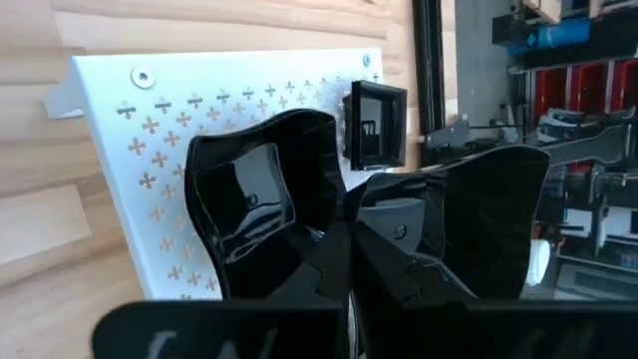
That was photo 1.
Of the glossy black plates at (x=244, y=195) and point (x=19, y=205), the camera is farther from point (x=19, y=205).
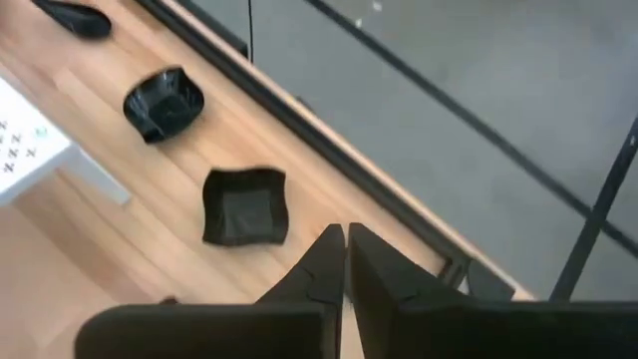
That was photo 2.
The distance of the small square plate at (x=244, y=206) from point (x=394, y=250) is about 316 millimetres.
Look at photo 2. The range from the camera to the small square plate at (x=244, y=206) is 381 millimetres.
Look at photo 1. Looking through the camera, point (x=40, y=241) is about 226 millimetres away.
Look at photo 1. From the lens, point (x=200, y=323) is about 34 millimetres away.
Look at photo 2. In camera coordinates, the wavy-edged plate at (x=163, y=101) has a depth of 391 millimetres.
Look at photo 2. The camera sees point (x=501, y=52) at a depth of 1785 millimetres.
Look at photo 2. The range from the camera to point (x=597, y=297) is 1405 millimetres.
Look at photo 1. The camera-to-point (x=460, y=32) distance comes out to 2740 millimetres.
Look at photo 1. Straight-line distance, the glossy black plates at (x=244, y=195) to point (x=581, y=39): 4536 millimetres.
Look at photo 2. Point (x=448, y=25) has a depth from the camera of 1786 millimetres.
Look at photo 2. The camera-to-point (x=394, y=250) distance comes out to 83 millimetres.
